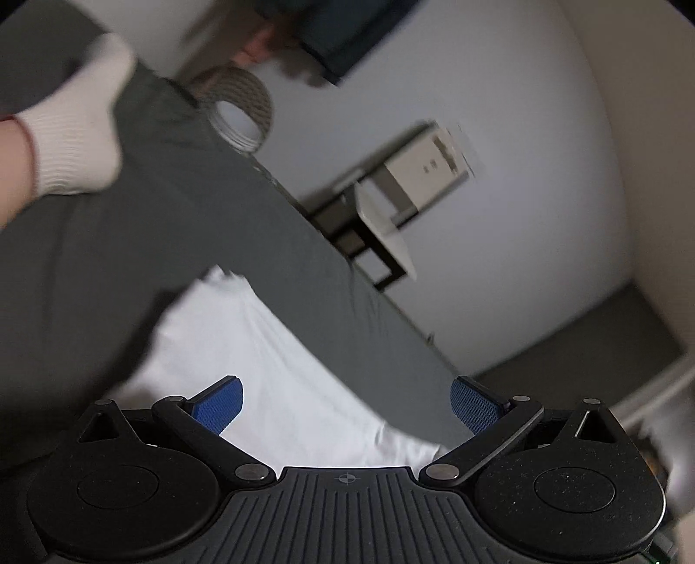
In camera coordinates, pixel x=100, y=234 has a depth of 18.7 cm.
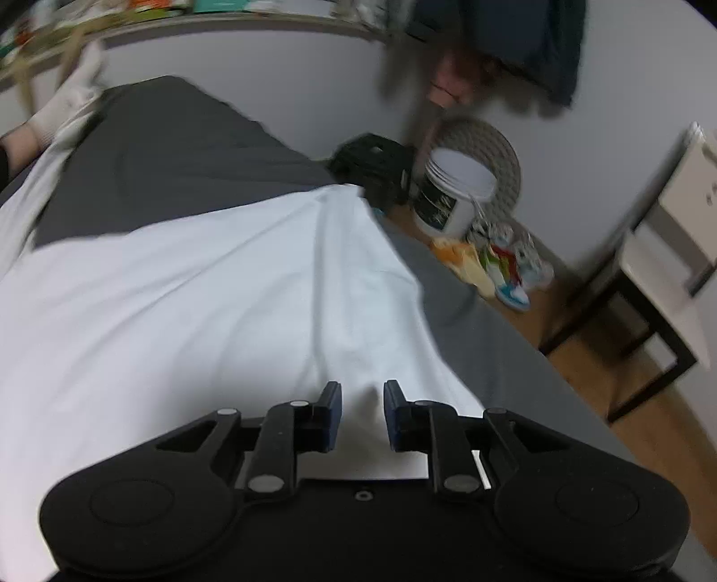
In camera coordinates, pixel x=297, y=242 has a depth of 26.3 cm.
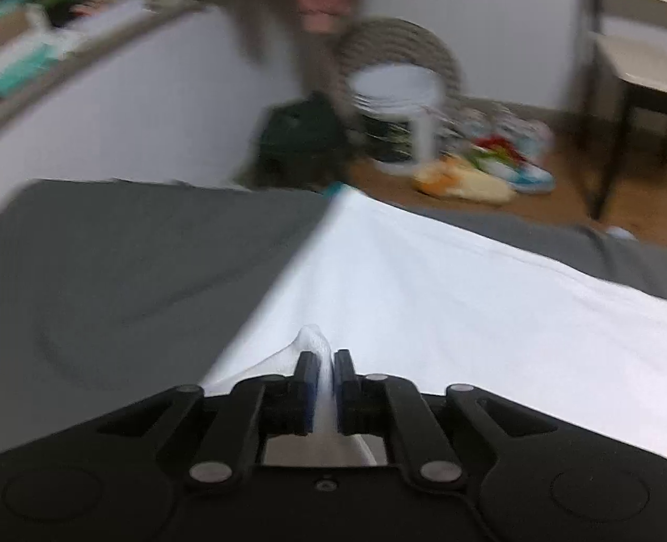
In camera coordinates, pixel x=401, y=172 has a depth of 108.4 cm.
